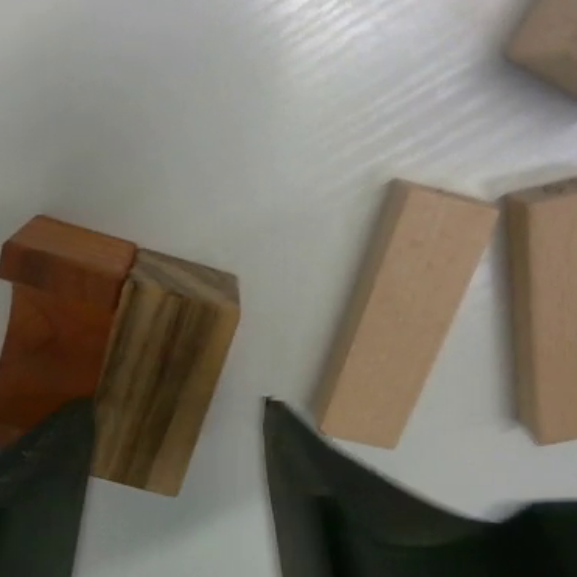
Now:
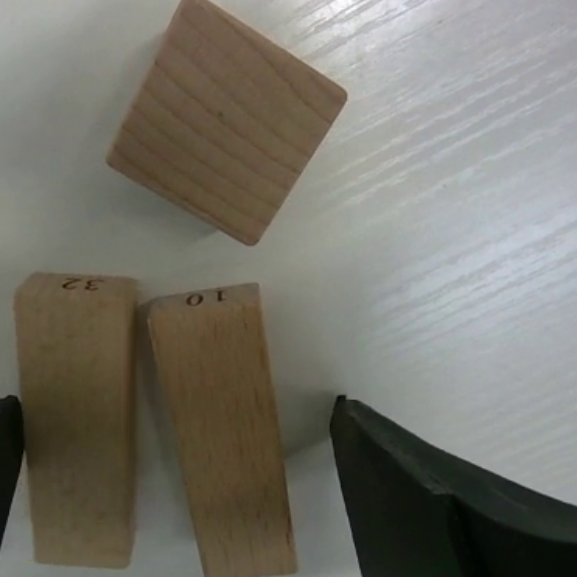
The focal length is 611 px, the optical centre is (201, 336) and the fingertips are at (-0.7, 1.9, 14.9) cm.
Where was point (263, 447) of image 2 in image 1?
out of view
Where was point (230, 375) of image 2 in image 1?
out of view
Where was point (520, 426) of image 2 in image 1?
out of view
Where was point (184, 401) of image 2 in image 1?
[547, 277]
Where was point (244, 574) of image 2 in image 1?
[575, 435]
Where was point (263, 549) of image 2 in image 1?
out of view
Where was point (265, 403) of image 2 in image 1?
out of view
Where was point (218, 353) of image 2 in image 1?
out of view
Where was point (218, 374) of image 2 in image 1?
out of view
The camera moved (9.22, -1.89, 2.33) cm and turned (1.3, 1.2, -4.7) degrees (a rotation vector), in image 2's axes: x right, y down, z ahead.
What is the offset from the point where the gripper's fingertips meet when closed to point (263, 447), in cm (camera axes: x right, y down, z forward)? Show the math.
Same point in image 1: out of view, so can't triangulate
Depth by eye ≈ 14.0 cm
Right of the camera = (x − centre x) × depth ÷ focal length = (263 − 201) × 14.0 ÷ 611 = 1.4 cm
Down from the camera = (y − centre y) × depth ÷ focal length = (447 − 336) × 14.0 ÷ 611 = 2.5 cm
Offset = (right, down, depth) − fingertips = (1.4, 2.5, 14.0) − (-0.7, 1.9, 14.9) = (2.1, 0.6, -0.9) cm
If I closed now, would that point be between the fingertips? maybe
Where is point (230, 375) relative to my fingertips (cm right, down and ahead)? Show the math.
Same point in image 1: out of view, so can't triangulate
Depth by eye ≈ 13.4 cm
Right of the camera = (x − centre x) × depth ÷ focal length = (230 − 201) × 13.4 ÷ 611 = 0.6 cm
Down from the camera = (y − centre y) × depth ÷ focal length = (375 − 336) × 13.4 ÷ 611 = 0.9 cm
Offset = (right, down, depth) − fingertips = (0.6, 0.9, 13.4) − (-0.7, 1.9, 14.9) = (1.3, -1.0, -1.5) cm
If I closed now, would that point be between the fingertips? no
